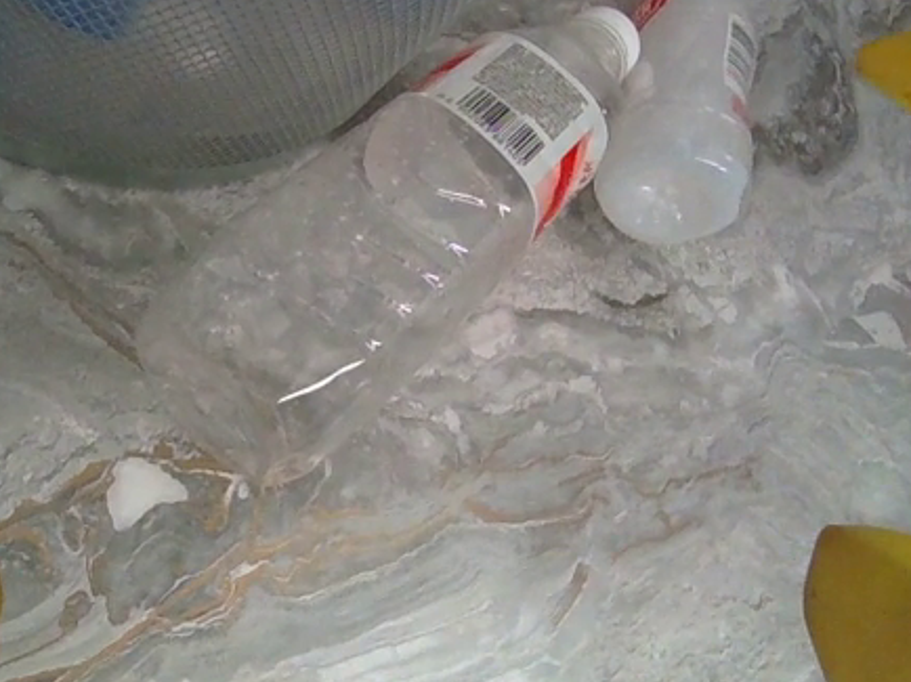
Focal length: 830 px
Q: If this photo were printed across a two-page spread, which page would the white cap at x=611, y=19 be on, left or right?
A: Right
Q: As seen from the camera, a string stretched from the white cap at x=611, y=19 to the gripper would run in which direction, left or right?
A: Left
